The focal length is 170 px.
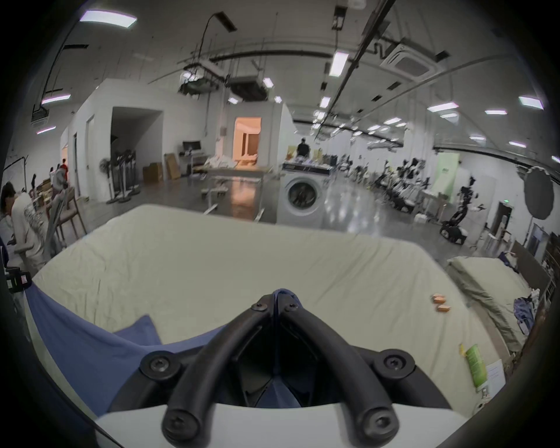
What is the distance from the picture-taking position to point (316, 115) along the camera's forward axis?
22.820 ft

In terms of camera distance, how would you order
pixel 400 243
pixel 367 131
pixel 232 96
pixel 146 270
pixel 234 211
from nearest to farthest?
pixel 146 270, pixel 400 243, pixel 234 211, pixel 232 96, pixel 367 131

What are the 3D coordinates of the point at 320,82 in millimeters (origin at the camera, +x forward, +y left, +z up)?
(6069, -1977, 7005)

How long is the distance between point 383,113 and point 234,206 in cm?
832.2

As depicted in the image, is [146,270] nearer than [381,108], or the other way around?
[146,270]

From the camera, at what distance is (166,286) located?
0.418m

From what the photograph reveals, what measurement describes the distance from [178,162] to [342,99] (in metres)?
7.874

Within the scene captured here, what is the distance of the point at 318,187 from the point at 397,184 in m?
4.314

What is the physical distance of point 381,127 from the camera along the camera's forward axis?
6172 millimetres

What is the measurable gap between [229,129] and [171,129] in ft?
8.692

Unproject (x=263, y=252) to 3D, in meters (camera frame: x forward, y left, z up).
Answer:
(0.662, 0.066, -0.114)

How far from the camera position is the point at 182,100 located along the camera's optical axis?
13.396 feet

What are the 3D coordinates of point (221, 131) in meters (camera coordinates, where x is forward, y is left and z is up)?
(5.869, 2.415, 3.844)

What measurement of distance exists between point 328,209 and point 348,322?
304.2 cm

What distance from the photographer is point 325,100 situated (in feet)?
18.604

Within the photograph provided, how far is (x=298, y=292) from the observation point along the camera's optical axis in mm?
484

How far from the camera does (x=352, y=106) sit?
6.350 meters

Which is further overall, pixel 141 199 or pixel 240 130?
pixel 240 130

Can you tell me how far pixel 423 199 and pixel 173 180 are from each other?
8.999 metres

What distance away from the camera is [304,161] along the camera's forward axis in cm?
200.2

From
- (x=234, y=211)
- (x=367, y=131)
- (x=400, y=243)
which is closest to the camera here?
(x=400, y=243)

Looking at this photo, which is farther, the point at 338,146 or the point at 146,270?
the point at 338,146

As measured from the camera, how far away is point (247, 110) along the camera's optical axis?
18.879 ft
